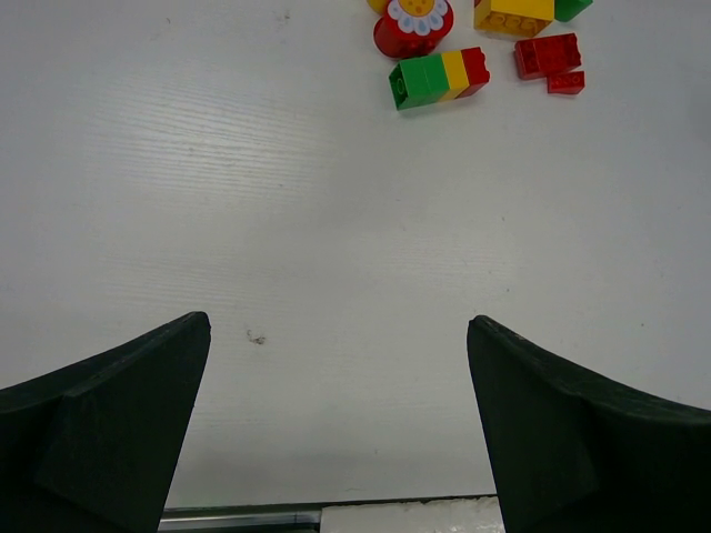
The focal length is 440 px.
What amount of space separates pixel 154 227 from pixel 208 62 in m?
0.141

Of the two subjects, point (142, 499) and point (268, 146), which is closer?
point (142, 499)

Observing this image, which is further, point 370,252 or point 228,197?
point 370,252

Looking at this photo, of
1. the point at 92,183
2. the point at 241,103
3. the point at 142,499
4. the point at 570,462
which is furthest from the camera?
the point at 241,103

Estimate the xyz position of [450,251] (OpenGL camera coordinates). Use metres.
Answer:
(0.091, 0.020, -0.396)

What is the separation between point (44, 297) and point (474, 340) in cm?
32.6

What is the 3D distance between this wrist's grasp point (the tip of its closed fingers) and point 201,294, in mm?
228

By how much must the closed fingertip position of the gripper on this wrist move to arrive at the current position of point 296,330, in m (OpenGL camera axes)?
(-0.040, -0.031, -0.215)

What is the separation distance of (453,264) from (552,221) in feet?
0.372

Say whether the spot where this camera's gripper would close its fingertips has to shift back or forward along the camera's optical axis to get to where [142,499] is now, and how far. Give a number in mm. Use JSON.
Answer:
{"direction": "back", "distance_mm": 46}

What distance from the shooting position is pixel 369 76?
380mm

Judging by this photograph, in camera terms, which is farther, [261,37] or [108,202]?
[261,37]

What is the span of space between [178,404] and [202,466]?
0.262 m

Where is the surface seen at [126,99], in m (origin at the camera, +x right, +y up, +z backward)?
(-0.176, 0.136, -0.336)

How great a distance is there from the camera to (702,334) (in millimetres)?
460

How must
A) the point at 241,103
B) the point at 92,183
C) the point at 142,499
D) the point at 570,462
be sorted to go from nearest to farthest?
the point at 570,462 → the point at 142,499 → the point at 92,183 → the point at 241,103

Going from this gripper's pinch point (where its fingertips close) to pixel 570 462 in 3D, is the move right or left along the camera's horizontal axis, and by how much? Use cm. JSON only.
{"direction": "right", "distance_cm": 4.6}

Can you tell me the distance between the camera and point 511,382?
10.7 cm

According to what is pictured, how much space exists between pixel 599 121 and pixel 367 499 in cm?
42.6

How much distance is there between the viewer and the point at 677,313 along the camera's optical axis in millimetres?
452

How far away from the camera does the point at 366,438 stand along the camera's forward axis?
37.7cm

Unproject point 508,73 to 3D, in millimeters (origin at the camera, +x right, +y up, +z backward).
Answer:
(151, 191, -411)

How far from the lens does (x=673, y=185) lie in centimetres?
45.3

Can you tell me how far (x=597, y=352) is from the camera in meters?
0.430

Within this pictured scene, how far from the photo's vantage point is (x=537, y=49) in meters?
0.396

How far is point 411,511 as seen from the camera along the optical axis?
15.19 inches

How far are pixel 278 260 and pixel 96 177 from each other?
15.3 centimetres
